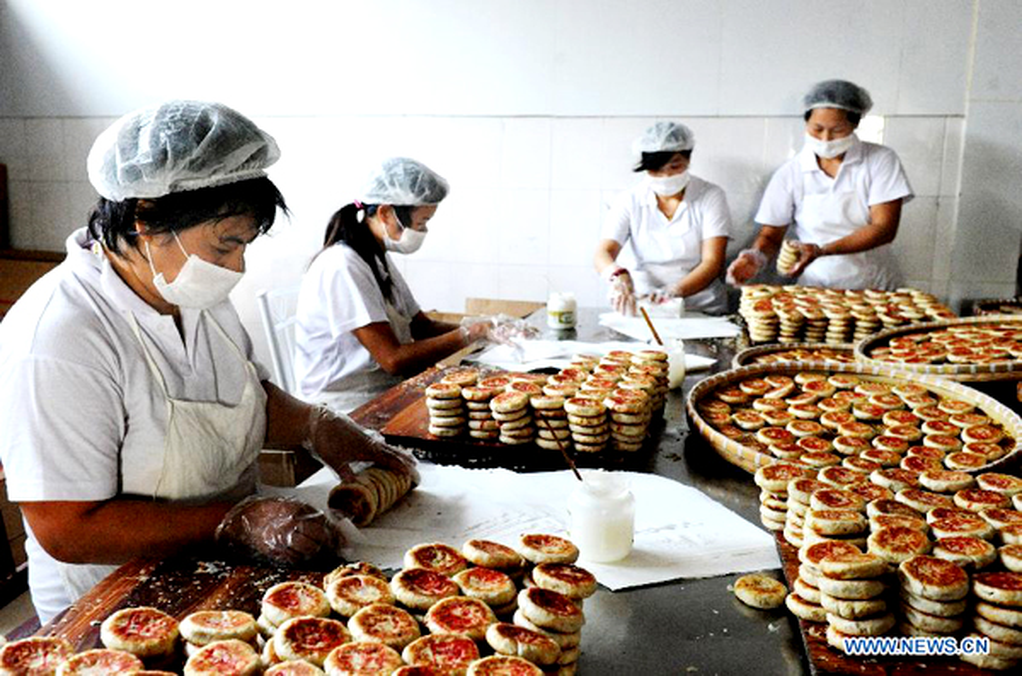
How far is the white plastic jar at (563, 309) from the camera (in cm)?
411.3
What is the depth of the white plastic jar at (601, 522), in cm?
182.5
